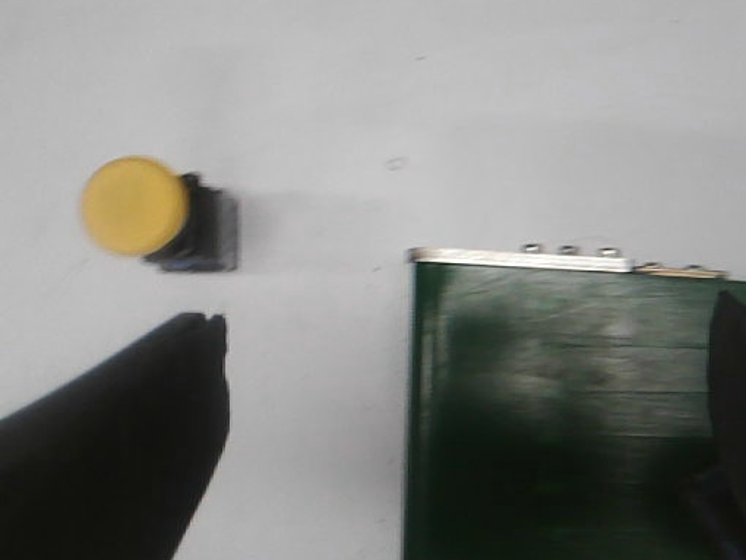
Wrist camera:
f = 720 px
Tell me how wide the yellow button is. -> 37 mm.
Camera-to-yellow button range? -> 261 mm.
